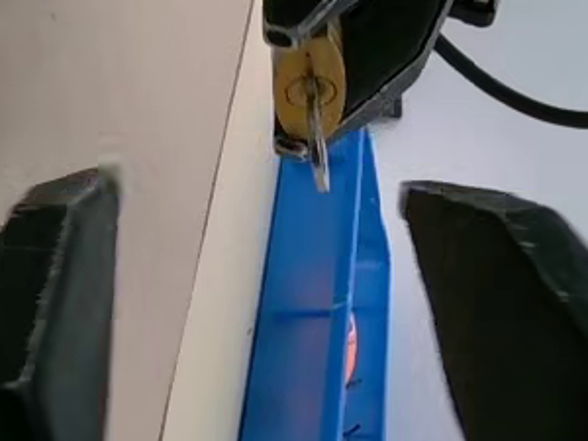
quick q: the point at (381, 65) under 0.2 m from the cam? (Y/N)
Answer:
Y.
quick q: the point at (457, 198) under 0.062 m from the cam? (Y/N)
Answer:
N.
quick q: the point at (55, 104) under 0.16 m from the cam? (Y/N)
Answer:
N.
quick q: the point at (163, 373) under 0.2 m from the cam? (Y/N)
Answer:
N.
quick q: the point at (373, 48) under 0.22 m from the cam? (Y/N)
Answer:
Y.
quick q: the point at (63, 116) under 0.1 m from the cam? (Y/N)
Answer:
N.
